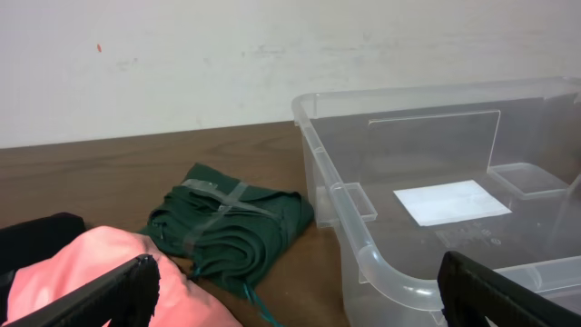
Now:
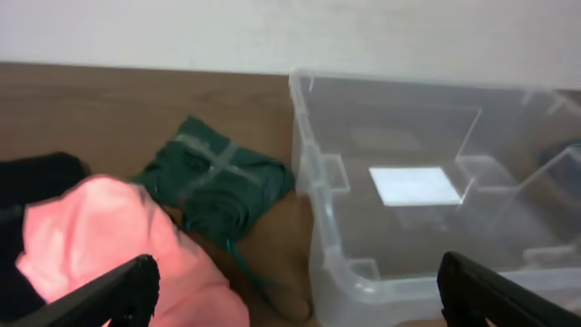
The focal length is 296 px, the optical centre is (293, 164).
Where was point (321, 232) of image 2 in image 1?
[350, 235]
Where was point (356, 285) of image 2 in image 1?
[405, 289]
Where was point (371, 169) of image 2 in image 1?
[396, 192]
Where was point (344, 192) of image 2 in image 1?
[372, 217]
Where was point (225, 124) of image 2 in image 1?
[234, 171]
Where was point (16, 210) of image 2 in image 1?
[9, 276]
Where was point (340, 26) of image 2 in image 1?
[337, 66]
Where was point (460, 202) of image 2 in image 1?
[507, 211]
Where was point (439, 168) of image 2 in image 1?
[472, 180]
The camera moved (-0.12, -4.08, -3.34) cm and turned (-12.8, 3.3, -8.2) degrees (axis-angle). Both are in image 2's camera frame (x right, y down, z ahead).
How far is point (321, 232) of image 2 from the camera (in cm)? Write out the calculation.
In image 1: (350, 235)
Lens distortion: small
With the camera's turn undone = (350, 235) rotated by (12.8, -3.3, 8.2) degrees = (325, 173)
Disparity in y = 173 - 232 = -59 px
Pixels from centre = 173 - 164 = 9 px
Depth = (focal length × move down - pixels from centre × move ahead) / disparity = (296 × (-4.08) - 9 × (-3.34)) / (-59) = (-1207.68 - (-30.06)) / (-59) = -1177.62 / (-59) = 20.0 cm
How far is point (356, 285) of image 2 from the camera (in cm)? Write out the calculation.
In image 1: (405, 289)
Lens distortion: small
With the camera's turn undone = (405, 289) rotated by (12.8, -3.3, 8.2) degrees = (366, 227)
Disparity in y = 227 - 285 = -58 px
Pixels from centre = 227 - 164 = 63 px
Depth = (focal length × move down - pixels from centre × move ahead) / disparity = (296 × (-4.08) - 63 × (-3.34)) / (-58) = (-1207.68 - (-210.42)) / (-58) = -997.26 / (-58) = 17.2 cm
